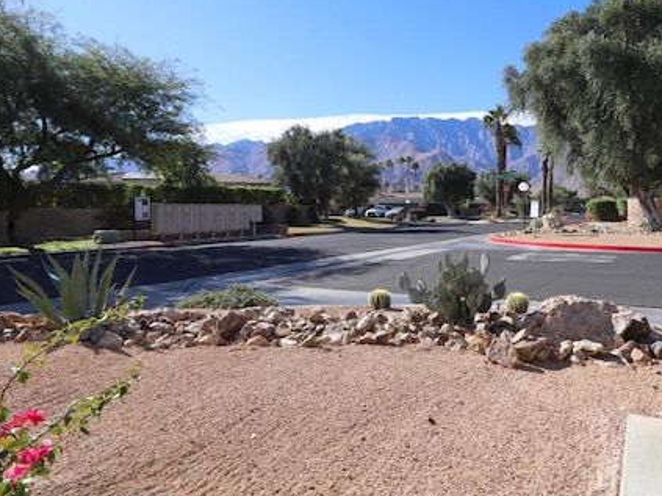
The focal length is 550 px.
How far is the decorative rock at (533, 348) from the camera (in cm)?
540.2
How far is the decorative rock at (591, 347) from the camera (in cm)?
555.9
